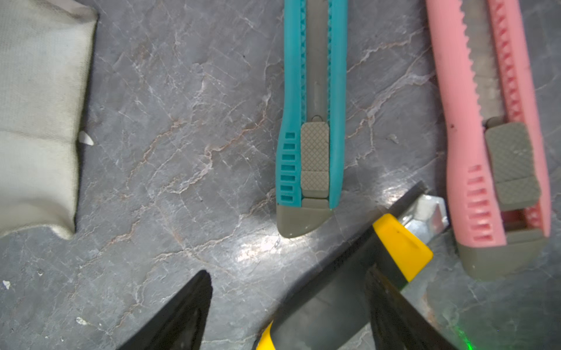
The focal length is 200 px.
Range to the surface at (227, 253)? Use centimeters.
13.3
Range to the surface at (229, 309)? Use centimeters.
14.1
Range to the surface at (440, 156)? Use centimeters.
9.9
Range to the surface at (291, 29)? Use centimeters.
9.2
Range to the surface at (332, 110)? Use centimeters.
9.3
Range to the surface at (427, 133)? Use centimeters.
9.8
